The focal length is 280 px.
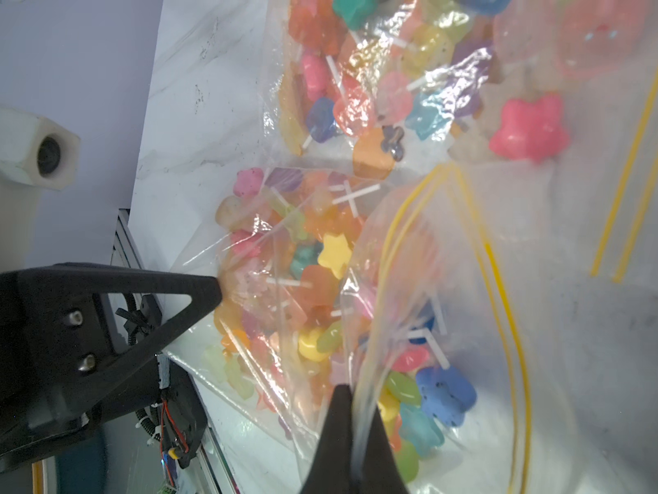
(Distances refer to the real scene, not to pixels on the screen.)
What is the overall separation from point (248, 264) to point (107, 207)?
1.539ft

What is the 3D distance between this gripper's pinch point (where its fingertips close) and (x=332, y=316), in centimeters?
4.8

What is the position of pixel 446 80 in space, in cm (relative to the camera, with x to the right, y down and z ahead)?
(4.9, -6.5, 11.0)

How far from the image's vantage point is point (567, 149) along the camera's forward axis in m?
0.086

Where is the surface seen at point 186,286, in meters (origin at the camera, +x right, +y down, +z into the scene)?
(-0.078, 0.020, 0.159)

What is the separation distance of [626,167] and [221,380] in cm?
29.5

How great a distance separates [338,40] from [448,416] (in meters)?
0.172

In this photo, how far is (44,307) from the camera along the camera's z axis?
0.430ft

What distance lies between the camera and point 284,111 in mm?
185

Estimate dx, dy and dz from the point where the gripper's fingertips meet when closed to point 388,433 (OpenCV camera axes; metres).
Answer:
(0.018, 0.026, 0.022)

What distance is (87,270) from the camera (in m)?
0.142

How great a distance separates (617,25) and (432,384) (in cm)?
12.7

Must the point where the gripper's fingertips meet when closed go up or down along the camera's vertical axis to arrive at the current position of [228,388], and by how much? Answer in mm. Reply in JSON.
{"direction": "down", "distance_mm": 66}

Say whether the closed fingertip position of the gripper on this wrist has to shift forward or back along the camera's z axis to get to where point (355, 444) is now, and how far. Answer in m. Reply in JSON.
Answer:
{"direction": "back", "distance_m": 0.027}

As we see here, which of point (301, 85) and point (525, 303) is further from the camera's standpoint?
point (301, 85)

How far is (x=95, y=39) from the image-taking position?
386mm

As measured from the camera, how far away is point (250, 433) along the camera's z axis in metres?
0.229

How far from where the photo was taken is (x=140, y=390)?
0.305 m

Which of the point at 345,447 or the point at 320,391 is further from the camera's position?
the point at 320,391

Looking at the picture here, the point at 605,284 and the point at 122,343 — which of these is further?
the point at 122,343

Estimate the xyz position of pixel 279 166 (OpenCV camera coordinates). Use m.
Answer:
(-0.034, -0.053, 0.196)

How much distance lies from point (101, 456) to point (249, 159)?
23.74 inches

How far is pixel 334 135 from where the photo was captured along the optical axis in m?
0.156

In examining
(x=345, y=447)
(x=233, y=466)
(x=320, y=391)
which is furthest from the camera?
(x=233, y=466)

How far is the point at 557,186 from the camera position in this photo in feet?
0.292

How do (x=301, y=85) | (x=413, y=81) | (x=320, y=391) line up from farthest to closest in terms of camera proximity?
(x=301, y=85) > (x=320, y=391) > (x=413, y=81)

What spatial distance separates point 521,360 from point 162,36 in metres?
0.497
